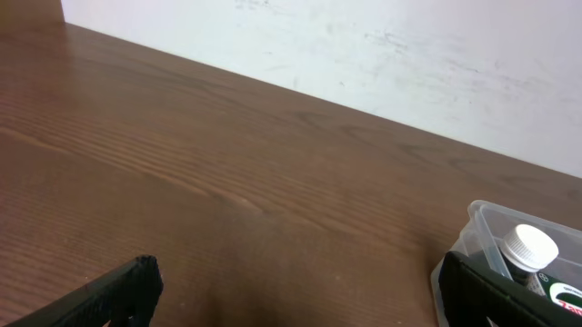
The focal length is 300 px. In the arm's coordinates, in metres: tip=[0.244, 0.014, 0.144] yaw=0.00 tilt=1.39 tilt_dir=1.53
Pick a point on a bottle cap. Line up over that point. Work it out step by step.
Bottle cap: at (528, 248)
Spot straight below the gripper: below the picture
Gap right in the picture ~ 0.189 m
Gap up in the picture ~ 0.078 m
Picture right, in the arm's axes = (cos(yaw), sin(yaw)) = (cos(0.00), sin(0.00)) = (1.000, 0.000)
Picture up, in the arm's axes = (-sin(yaw), cos(yaw)) = (0.000, 1.000)
Move = gap right * picture right + gap up * picture up = 0.189 * (1.000, 0.000) + 0.078 * (0.000, 1.000) = (0.189, 0.078) m
Goal = tip + move = (0.244, 0.014) + (0.189, 0.078) = (0.433, 0.092) m
Distance to move = sqrt(0.189**2 + 0.078**2) = 0.204 m
Lined up before moving (within 0.02 m)? 0.204 >= 0.02, so no
